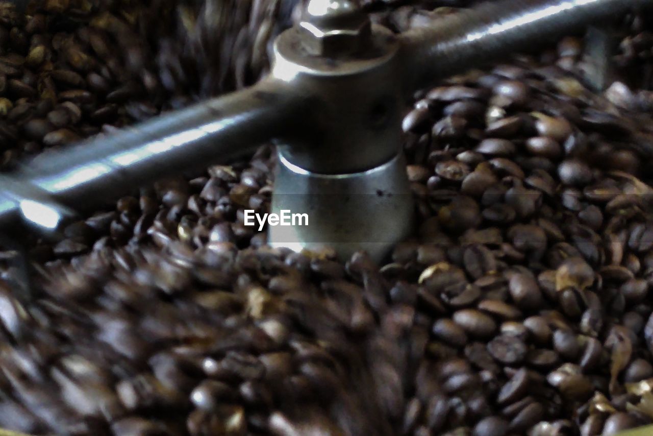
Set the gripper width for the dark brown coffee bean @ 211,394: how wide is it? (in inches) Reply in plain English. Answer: The width across the dark brown coffee bean @ 211,394 works out to 0.3in.
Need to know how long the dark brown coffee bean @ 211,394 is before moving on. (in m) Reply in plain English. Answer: In the real world, the longest dimension of the dark brown coffee bean @ 211,394 is about 0.011m.
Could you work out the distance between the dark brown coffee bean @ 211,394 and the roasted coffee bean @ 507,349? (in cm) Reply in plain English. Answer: Measured in 3D, the distance from the dark brown coffee bean @ 211,394 to the roasted coffee bean @ 507,349 is 8.3cm.
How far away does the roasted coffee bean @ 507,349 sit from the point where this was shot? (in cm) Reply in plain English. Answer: The z-distance from the camera to the roasted coffee bean @ 507,349 is 31.8cm.
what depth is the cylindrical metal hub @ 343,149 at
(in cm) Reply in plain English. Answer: Seen from the camera, the cylindrical metal hub @ 343,149 lies at a depth of 34.1cm.
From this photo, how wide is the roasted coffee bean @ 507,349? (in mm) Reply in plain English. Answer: From the image, the width of the roasted coffee bean @ 507,349 is estimated at 8mm.
